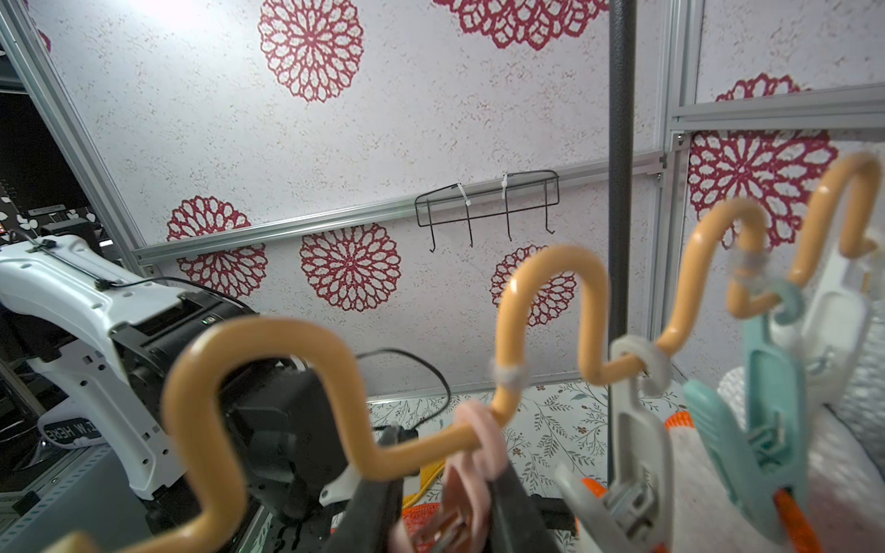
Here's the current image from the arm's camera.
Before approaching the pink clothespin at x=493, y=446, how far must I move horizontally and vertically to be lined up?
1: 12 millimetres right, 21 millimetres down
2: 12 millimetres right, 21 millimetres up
2

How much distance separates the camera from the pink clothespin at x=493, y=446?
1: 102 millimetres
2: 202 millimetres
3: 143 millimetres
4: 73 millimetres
4

